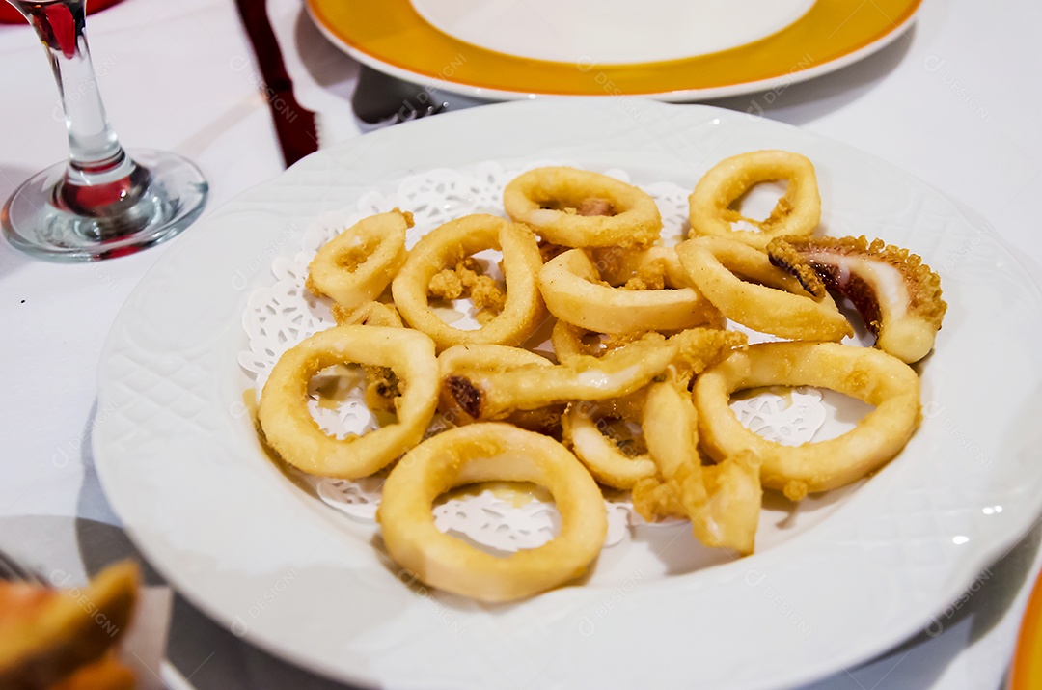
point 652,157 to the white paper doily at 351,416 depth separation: 6.8 centimetres.
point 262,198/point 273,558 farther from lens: Point 262,198.
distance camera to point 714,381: 32.0 centimetres.
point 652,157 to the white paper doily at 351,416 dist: 14.3 centimetres.
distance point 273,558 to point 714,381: 12.6 centimetres.
